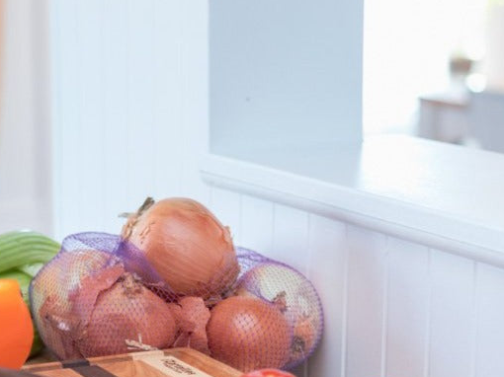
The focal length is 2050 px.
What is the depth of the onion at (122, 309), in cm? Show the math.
Edge pixels: (81, 332), (177, 331)
Physical span ≈ 6.9 cm
Span in the image = sqrt((177 - 81)^2 + (332 - 331)^2) = 96 px
Depth = focal length * physical span / span in the image = 2050 * 6.9 / 96 = 147.3 cm
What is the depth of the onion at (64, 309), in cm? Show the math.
Edge pixels: (89, 249), (60, 360)
Physical span ≈ 8.4 cm
Span in the image = sqrt((89 - 60)^2 + (360 - 249)^2) = 115 px
Depth = focal length * physical span / span in the image = 2050 * 8.4 / 115 = 149.7 cm
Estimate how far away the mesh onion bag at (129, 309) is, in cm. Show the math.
Edge pixels: (29, 294), (322, 307)
Physical span ≈ 21.3 cm
Span in the image = sqrt((322 - 29)^2 + (307 - 294)^2) = 293 px
Depth = focal length * physical span / span in the image = 2050 * 21.3 / 293 = 149.0 cm
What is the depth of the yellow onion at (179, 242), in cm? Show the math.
Edge pixels: (145, 201), (227, 290)
Physical span ≈ 8.8 cm
Span in the image = sqrt((227 - 145)^2 + (290 - 201)^2) = 121 px
Depth = focal length * physical span / span in the image = 2050 * 8.8 / 121 = 149.1 cm
